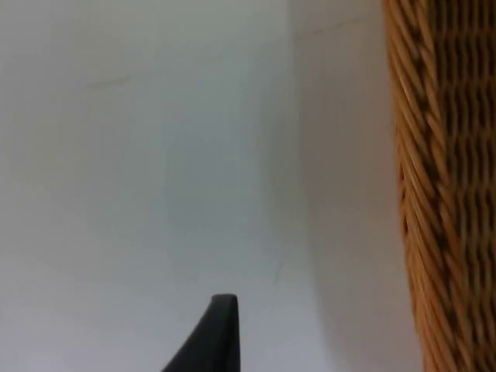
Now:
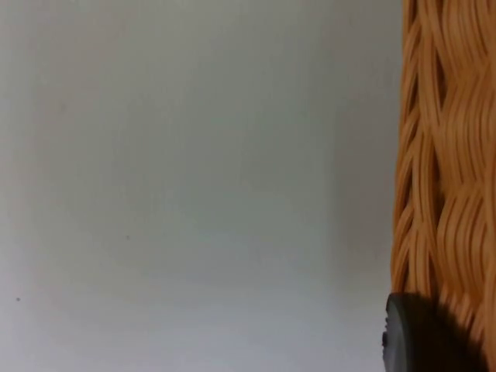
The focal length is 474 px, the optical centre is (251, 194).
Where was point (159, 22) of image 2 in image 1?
[249, 359]
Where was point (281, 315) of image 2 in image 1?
out of view
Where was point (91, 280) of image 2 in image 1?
out of view
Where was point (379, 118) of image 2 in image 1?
out of view
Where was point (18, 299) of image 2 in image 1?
out of view
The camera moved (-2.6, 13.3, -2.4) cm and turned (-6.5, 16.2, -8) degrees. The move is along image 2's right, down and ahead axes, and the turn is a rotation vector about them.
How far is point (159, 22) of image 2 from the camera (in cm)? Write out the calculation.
Match in image 1: (249, 359)
Lens distortion: small
With the camera's turn undone = (249, 359) rotated by (6.5, -16.2, 8) degrees = (94, 296)
Disparity in y = 296 − 22 = 274 px
Pixels from centre = 296 − 194 = 102 px
Depth = (focal length × move down − pixels from centre × move ahead) / disparity = (474 × 13.3 − 102 × (-2.4)) / 274 = (6304.2 − (-244.8)) / 274 = 6549 / 274 = 23.9 cm
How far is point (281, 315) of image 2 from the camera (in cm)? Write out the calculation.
Match in image 1: out of view, so can't triangulate
Depth ≈ 28.0 cm
